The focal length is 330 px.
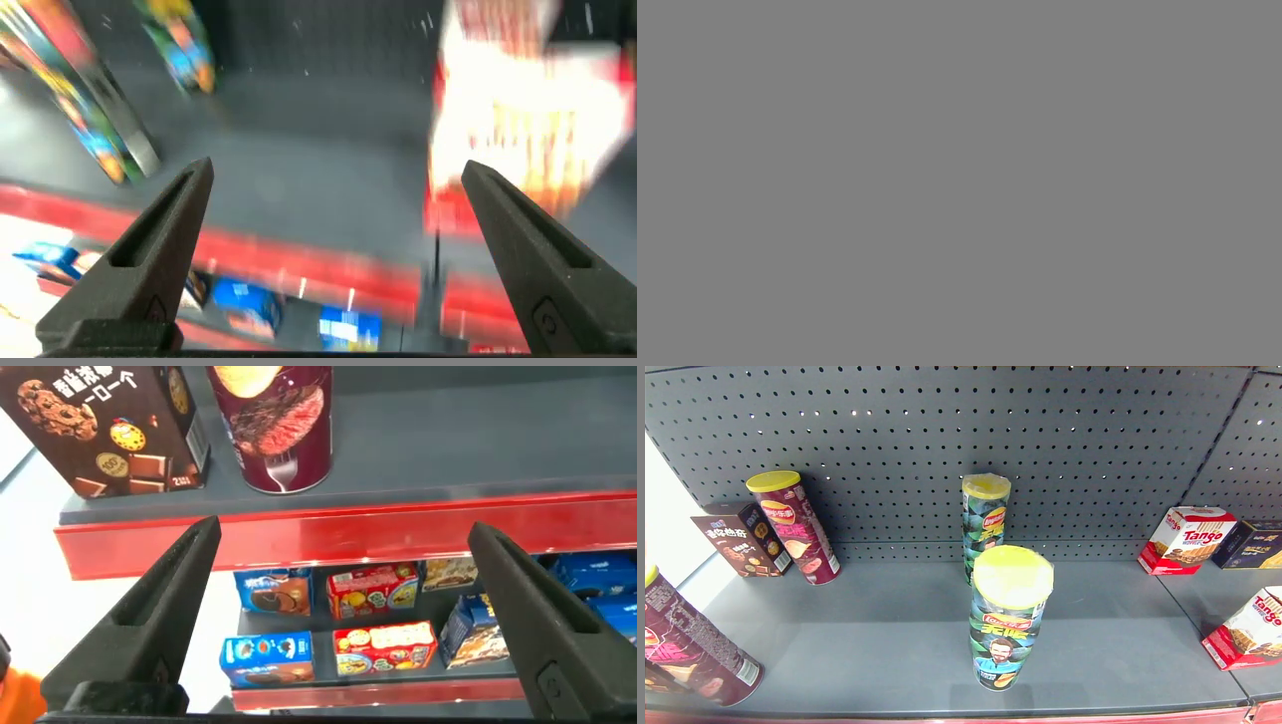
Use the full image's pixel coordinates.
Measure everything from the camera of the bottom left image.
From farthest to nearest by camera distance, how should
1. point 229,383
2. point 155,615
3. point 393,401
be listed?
point 393,401 > point 229,383 > point 155,615

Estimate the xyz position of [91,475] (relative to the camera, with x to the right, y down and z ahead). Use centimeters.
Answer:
(-14.8, -4.8, 21.0)

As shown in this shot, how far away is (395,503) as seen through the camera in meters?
0.210

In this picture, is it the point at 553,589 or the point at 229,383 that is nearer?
the point at 553,589

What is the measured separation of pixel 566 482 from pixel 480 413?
0.303 ft

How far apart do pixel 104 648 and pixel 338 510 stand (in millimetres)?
156

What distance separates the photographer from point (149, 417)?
0.602 ft

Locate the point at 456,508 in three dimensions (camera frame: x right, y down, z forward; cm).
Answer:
(8.8, -2.6, 20.6)

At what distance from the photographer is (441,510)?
20.7 cm

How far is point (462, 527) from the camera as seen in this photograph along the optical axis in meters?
0.212

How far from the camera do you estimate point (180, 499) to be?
0.220 metres

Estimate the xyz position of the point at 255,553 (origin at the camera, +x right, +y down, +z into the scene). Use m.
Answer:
(-0.043, 0.003, 0.223)

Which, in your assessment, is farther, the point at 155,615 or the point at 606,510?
the point at 606,510

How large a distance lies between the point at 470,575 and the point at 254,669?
41.2cm

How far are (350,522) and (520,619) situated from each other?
0.128 m

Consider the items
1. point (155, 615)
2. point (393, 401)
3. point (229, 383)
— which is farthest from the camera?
point (393, 401)

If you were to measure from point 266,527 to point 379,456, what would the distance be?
0.314ft

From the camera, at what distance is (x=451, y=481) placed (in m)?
0.211

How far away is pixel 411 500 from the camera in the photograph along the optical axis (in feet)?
0.689

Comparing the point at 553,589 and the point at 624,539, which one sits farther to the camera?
the point at 624,539

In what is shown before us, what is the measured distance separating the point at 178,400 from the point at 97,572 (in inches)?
5.27

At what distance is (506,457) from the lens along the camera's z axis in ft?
0.741

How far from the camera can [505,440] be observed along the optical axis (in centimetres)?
23.8
